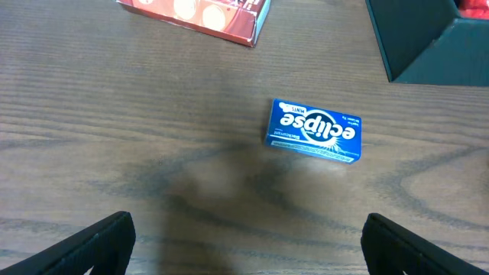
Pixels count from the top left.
width check, the blue mint box seen at (316, 132) vs 1.6 cm: is it wider
(yes/no)
Yes
how long is the blue mint box seen at (316, 132) actually, not in the image
(Unit: cm) A rough figure will do.
Approx. 7 cm
Give me the depth of the red snack box seen at (230, 19). (Unit: cm) A rough figure will do.
Approx. 23 cm
What depth does the camera see the blue mint box seen at (316, 132) at in cm? A rough figure will do.
Approx. 20 cm
